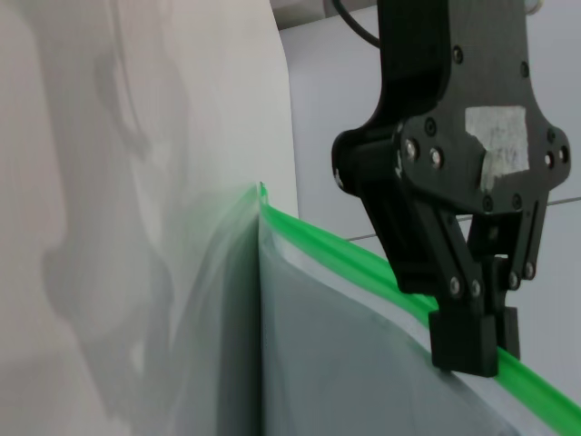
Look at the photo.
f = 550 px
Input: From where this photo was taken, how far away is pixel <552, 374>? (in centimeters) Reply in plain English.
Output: Pixel <552, 374> has a depth from the camera of 47 centimeters.
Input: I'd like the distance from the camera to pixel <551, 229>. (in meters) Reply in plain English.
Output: The z-distance from the camera to pixel <551, 229> is 0.51 meters.
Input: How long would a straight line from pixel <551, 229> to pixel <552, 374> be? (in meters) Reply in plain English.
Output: Measured point to point, pixel <551, 229> and pixel <552, 374> are 0.13 meters apart.
